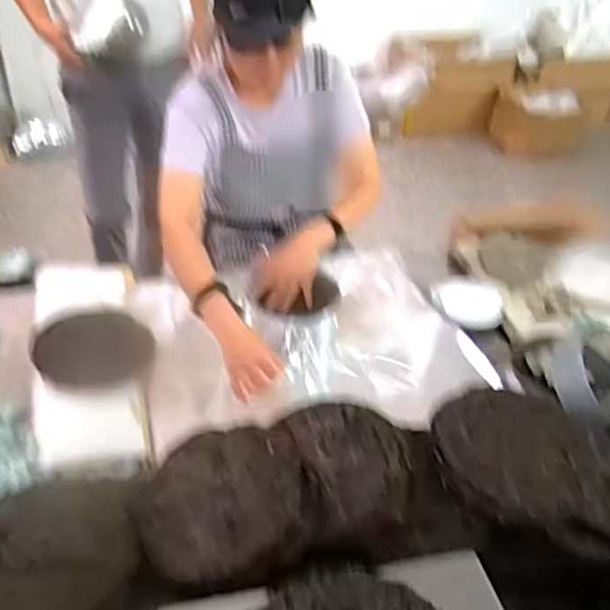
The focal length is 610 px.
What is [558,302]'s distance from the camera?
4.314 feet

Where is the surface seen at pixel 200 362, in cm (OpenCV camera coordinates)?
(-20.9, 11.5, 122.0)

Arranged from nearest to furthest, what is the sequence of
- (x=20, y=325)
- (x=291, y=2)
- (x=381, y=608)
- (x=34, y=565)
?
(x=381, y=608) → (x=34, y=565) → (x=291, y=2) → (x=20, y=325)

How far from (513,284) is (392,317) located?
0.289 meters

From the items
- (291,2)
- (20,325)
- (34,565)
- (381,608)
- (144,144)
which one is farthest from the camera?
(144,144)

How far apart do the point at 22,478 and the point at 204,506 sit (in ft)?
1.051

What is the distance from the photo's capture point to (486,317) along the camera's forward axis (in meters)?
1.275

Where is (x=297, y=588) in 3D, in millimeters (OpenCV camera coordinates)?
(-7, 265, 574)

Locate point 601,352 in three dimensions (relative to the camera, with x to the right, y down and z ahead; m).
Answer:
(0.547, 0.088, 1.147)

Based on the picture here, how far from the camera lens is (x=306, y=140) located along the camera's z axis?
130.1cm

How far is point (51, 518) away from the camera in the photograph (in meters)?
0.718

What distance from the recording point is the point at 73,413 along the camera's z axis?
1015 mm

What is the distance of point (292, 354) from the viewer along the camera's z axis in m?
1.077

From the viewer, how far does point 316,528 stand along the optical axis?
2.330 feet

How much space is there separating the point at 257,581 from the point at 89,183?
1445 mm

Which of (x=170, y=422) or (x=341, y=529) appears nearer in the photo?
(x=341, y=529)

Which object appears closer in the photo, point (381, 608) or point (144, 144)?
point (381, 608)

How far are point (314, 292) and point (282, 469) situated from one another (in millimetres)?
557

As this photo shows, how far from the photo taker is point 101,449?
3.169ft

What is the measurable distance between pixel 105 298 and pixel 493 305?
803mm

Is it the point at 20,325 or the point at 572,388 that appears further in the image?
the point at 20,325

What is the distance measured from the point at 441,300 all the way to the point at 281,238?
0.383 m

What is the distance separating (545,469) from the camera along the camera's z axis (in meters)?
0.764
